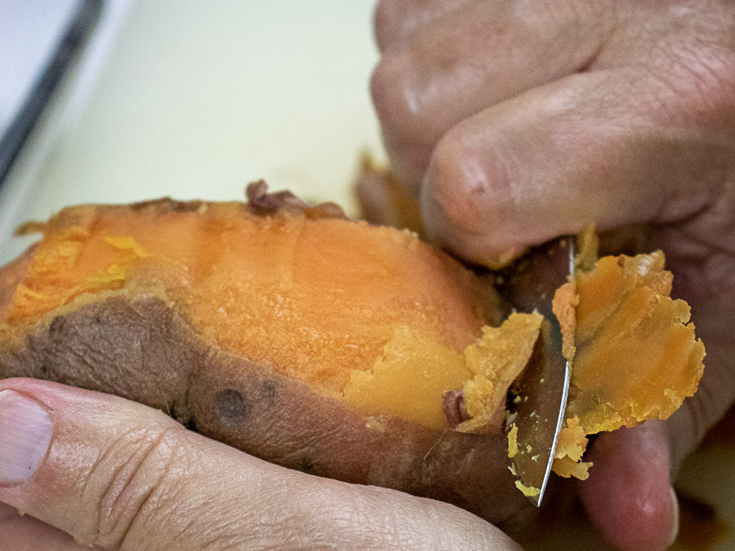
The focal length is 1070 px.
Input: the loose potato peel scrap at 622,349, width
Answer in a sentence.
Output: The estimated width of the loose potato peel scrap at 622,349 is 3 cm.
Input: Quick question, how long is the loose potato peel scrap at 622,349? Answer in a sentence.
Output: The true length of the loose potato peel scrap at 622,349, not its pixel size, is 4 cm.
